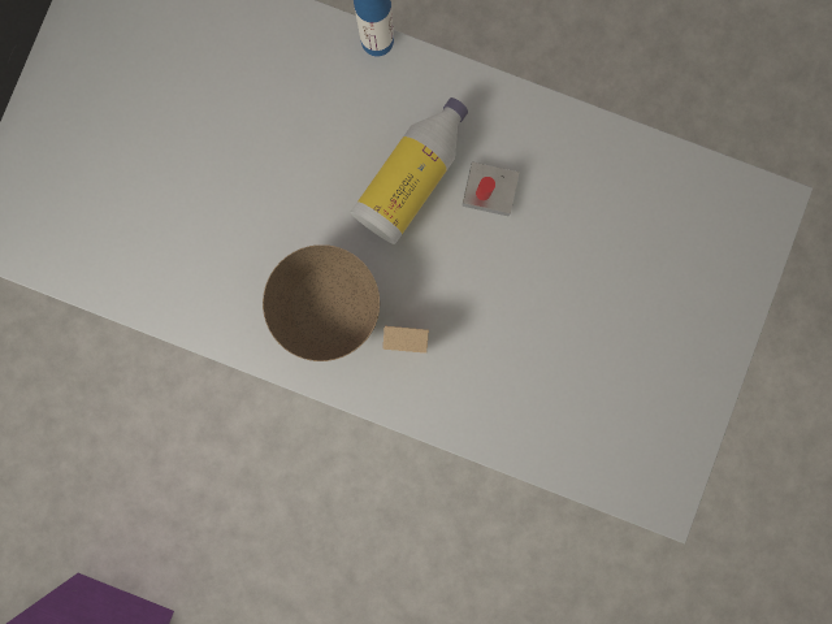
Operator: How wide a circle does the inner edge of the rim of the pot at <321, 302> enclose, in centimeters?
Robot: 13.8cm
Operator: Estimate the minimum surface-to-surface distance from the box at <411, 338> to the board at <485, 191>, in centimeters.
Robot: 17.3cm
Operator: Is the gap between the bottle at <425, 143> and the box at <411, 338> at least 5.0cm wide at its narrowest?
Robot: Yes
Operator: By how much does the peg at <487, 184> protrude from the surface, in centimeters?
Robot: 4.0cm
